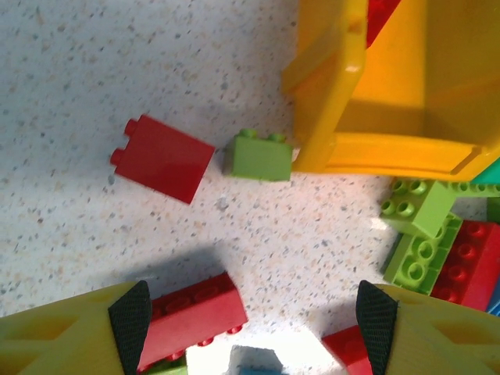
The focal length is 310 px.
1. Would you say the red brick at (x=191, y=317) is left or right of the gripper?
I'd say left.
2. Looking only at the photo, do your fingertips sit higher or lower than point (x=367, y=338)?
The fingertips are higher in the photo.
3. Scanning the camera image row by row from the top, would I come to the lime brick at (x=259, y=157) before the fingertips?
Yes.
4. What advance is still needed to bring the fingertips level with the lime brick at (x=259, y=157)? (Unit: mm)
79 millimetres more.
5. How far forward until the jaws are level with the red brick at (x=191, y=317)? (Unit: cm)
Estimated 3.6 centimetres.
